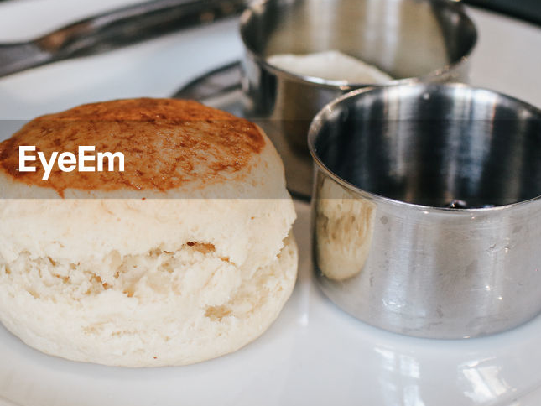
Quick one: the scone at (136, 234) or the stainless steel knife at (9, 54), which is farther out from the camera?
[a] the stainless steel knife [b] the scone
[a] the stainless steel knife
